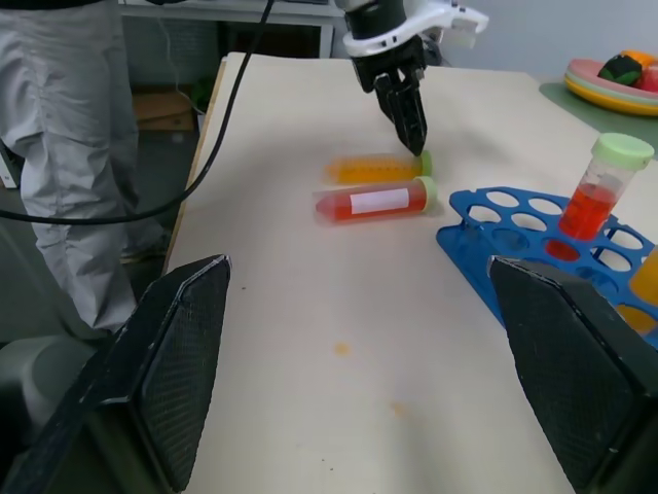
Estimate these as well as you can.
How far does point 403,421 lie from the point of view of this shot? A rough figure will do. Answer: 0.23 m
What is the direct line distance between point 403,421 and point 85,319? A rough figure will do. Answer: 0.99 m
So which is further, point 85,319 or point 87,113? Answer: Point 85,319
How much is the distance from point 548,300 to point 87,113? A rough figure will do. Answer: 0.92 m
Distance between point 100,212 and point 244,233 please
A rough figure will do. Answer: 0.70 m
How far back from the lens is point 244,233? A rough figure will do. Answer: 0.34 m
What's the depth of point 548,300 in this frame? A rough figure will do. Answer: 0.08 m
